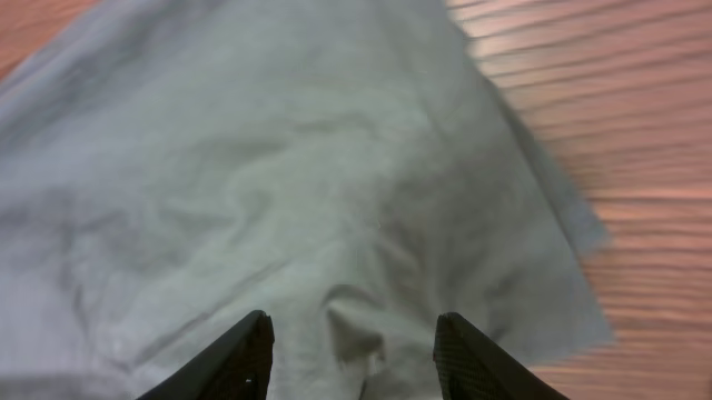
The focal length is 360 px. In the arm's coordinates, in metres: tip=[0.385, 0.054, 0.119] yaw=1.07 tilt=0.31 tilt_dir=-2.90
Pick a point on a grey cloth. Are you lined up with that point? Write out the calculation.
Grey cloth: at (273, 159)
Where the gripper would land: (398, 215)
Offset right in the picture ≈ -0.081 m
Offset up in the picture ≈ 0.032 m
Picture right, in the arm's axes = (cos(yaw), sin(yaw)) = (cos(1.07), sin(1.07)) = (0.480, 0.877)
Picture up, in the arm's axes = (-sin(yaw), cos(yaw)) = (-0.877, 0.480)
Move = offset right * picture right + offset up * picture up = -0.081 * (0.480, 0.877) + 0.032 * (-0.877, 0.480) = (-0.067, -0.056) m
Target = tip + move = (0.385, 0.054) + (-0.067, -0.056) = (0.318, -0.002) m
Distance to move = sqrt((-0.067)^2 + (-0.056)^2) = 0.087 m
Lined up (within 0.02 m)? 0.087 >= 0.02, so no
